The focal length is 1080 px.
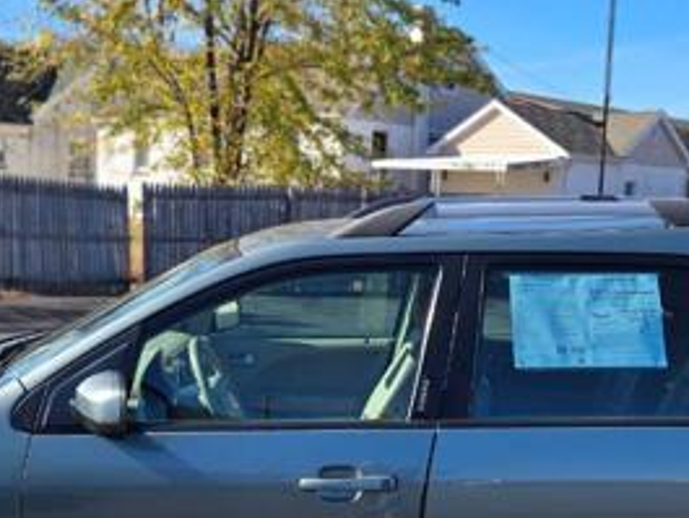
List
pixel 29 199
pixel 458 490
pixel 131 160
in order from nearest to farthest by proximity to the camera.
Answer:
pixel 458 490 → pixel 29 199 → pixel 131 160

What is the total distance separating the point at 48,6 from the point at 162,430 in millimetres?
18089

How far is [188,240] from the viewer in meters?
19.6

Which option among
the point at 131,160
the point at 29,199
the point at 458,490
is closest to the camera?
the point at 458,490

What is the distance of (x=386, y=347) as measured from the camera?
11.2ft

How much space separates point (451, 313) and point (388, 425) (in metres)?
0.37

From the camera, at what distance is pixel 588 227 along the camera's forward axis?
319 centimetres

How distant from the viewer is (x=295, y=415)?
3096mm

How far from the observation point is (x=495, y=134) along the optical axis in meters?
41.0

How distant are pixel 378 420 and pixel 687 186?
5277cm

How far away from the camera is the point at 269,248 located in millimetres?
3230

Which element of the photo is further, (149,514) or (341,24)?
(341,24)

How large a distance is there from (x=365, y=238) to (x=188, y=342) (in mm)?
645

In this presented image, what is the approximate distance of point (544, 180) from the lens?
42.7 m

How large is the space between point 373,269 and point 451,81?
19460 millimetres

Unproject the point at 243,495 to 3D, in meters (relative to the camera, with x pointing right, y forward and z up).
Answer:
(-0.27, 2.89, -0.64)

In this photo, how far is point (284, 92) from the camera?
20718 mm

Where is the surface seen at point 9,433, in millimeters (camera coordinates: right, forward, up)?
(-920, 3002, -482)

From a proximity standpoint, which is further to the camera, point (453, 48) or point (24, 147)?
point (24, 147)

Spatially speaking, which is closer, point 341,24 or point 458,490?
point 458,490

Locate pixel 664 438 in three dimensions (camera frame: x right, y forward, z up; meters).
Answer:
(0.87, 2.87, -0.49)

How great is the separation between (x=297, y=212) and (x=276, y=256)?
17089mm

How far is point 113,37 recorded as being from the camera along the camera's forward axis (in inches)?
779
